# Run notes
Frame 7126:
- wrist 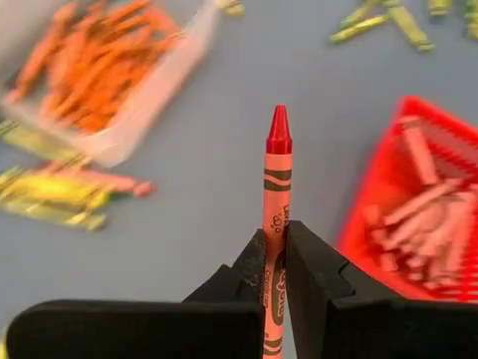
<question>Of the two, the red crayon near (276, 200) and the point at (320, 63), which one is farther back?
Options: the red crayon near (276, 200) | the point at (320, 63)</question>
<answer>the point at (320, 63)</answer>
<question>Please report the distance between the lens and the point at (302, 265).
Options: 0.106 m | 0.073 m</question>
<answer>0.073 m</answer>
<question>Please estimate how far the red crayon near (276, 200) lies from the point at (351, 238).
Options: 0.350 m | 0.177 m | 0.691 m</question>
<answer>0.177 m</answer>
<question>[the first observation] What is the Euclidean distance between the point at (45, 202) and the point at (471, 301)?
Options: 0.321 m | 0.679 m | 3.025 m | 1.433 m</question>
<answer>0.321 m</answer>
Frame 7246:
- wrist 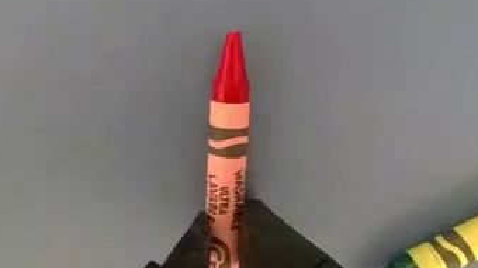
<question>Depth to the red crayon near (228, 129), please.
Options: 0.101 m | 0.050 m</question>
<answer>0.101 m</answer>
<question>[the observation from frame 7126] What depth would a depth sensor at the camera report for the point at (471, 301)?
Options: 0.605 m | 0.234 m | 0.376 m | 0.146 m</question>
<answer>0.234 m</answer>
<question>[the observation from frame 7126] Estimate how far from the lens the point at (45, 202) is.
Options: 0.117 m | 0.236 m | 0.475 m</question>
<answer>0.236 m</answer>
